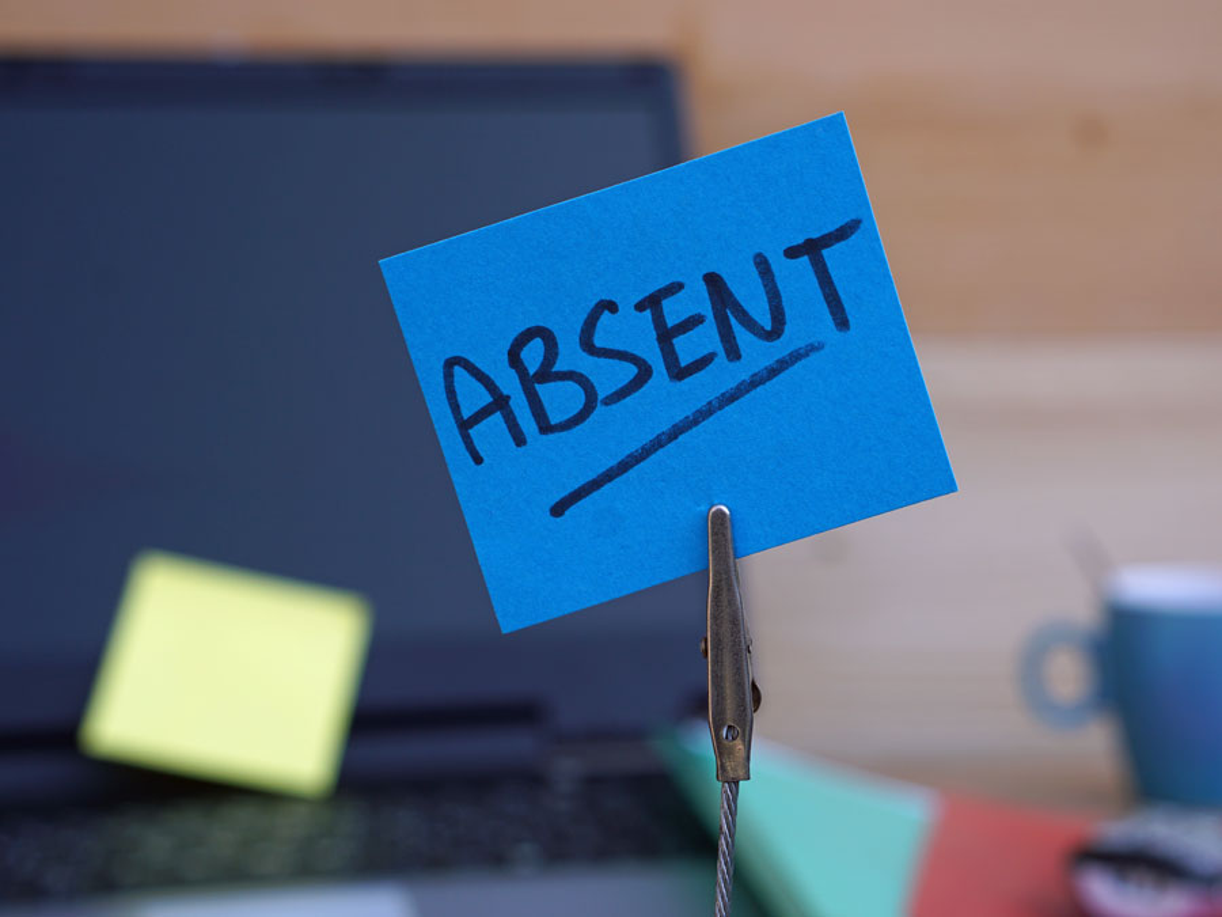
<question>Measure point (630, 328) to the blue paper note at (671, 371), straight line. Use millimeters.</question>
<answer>About 10 millimetres</answer>
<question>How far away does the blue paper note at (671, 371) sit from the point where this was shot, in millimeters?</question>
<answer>About 281 millimetres</answer>
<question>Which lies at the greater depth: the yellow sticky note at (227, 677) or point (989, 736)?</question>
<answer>Point (989, 736)</answer>
